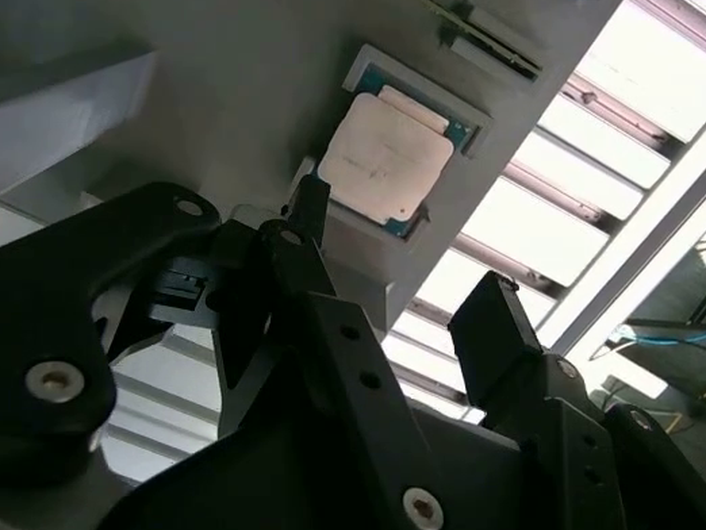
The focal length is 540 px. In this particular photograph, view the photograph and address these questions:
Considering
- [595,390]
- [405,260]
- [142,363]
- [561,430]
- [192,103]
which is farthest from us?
[595,390]

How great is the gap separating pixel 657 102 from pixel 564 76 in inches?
1.75

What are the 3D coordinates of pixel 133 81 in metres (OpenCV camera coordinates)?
(-0.081, -0.068, 0.201)

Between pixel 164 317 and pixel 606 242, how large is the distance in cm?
21.0

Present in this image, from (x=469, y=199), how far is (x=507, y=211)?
2.1 cm

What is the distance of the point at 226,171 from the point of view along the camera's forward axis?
0.228 metres

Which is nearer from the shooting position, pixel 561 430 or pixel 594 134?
pixel 561 430

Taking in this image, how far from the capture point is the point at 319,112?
21.5cm

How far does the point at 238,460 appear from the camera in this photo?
6.8cm

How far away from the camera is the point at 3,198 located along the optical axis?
24.1 centimetres

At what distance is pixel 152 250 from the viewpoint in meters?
0.091

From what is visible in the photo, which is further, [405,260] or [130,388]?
[130,388]

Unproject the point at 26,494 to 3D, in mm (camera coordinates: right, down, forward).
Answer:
(-35, 25, 57)

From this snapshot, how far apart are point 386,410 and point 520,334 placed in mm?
63

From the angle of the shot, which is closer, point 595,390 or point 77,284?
point 77,284

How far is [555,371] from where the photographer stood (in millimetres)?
115

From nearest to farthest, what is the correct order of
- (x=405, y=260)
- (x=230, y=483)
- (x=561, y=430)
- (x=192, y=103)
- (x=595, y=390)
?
1. (x=230, y=483)
2. (x=561, y=430)
3. (x=192, y=103)
4. (x=405, y=260)
5. (x=595, y=390)

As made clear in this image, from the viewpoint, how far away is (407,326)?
0.886 ft

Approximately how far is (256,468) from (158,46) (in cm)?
18.7

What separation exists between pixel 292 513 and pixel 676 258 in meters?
0.242

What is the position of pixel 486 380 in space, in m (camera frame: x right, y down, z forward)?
(0.032, 0.028, 0.128)

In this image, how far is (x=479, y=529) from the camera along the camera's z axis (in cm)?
7.0

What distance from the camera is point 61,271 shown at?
77 mm
